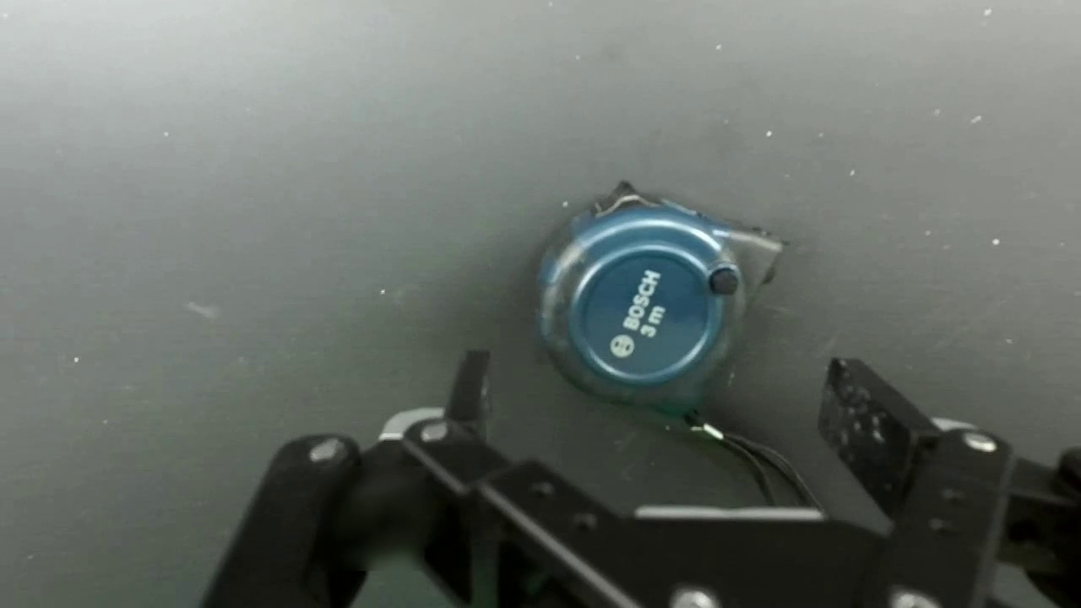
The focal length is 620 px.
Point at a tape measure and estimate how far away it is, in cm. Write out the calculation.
Pixel: (654, 271)
Endpoints: (541, 265), (736, 333)
Span in pixels = √((736 - 541)² + (333 - 265)²) = 207 px
Actual span ≈ 6.1 cm
Depth = focal length × actual span / span in pixels = 620 × 6.1 / 207 = 18.3 cm
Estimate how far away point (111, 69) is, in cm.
19.0
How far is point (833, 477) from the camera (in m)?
0.227
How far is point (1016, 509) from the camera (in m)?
0.112
